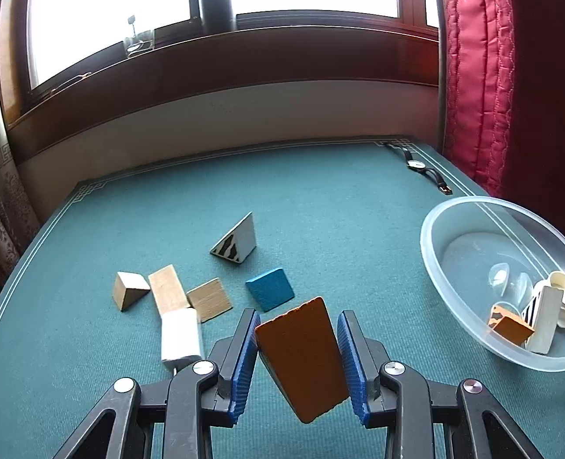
**Question:** Which is nearest the camera out of the orange block at column 302, row 364 and the watch at column 424, row 169?
1. the watch
2. the orange block
**Answer:** 2

**Question:** Which sits in front relative to the camera, the striped wedge at column 236, row 240 or the green table at column 340, row 195?
1. the green table
2. the striped wedge
**Answer:** 2

**Question:** Looking at this photo, what's the depth of the small wooden wedge at column 129, row 290?
1. 218 millimetres
2. 125 millimetres
**Answer:** 1

